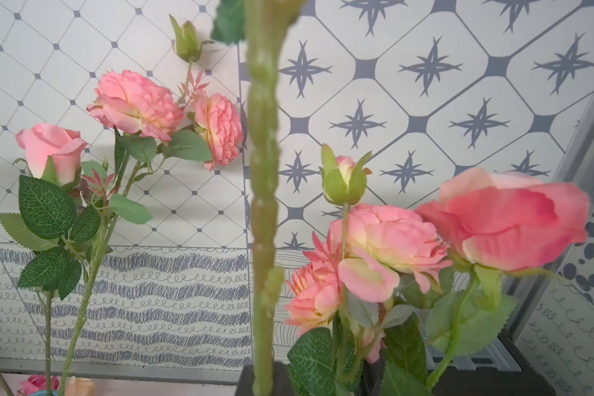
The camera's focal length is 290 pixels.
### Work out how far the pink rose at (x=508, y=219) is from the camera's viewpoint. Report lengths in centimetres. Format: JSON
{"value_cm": 15.2}

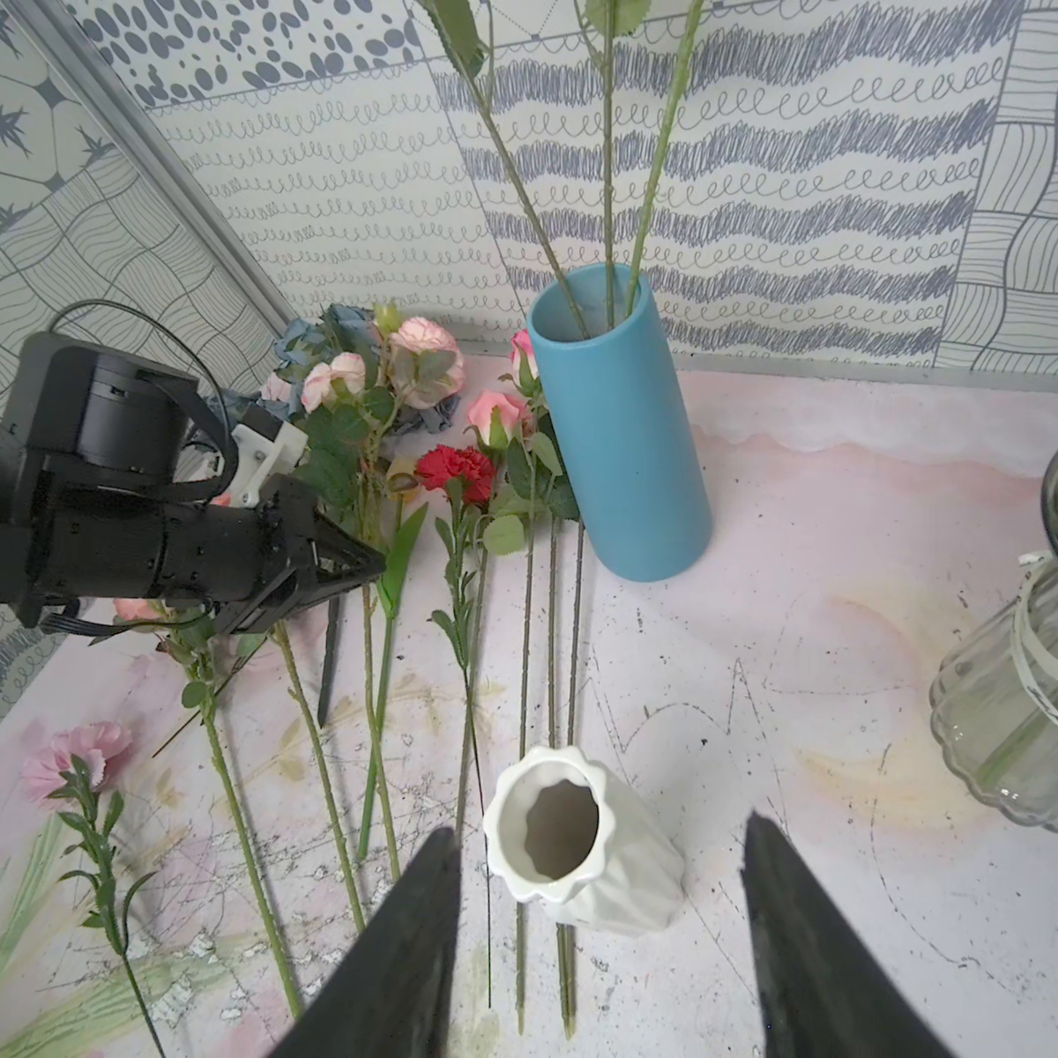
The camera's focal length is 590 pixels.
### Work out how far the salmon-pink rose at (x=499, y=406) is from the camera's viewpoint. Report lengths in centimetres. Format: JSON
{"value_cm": 55.1}

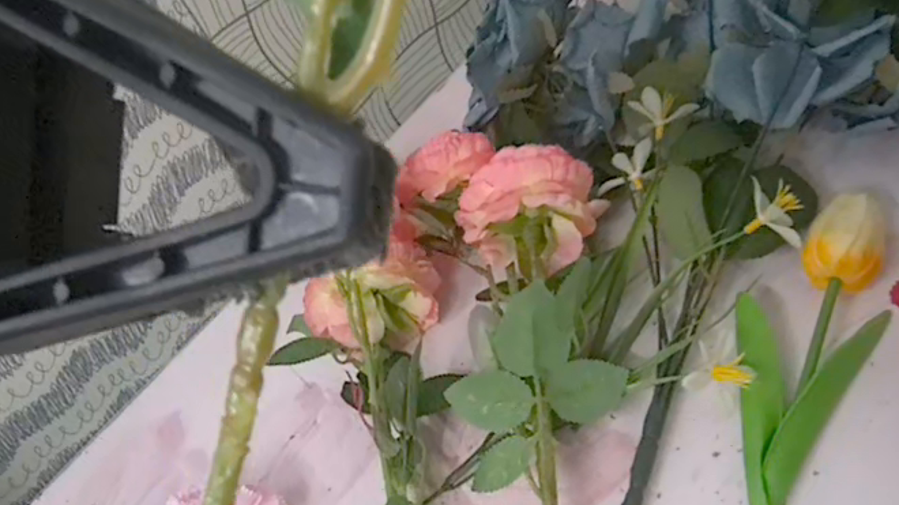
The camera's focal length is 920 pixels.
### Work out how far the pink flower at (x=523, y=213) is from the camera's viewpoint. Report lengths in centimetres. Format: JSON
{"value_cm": 47.5}

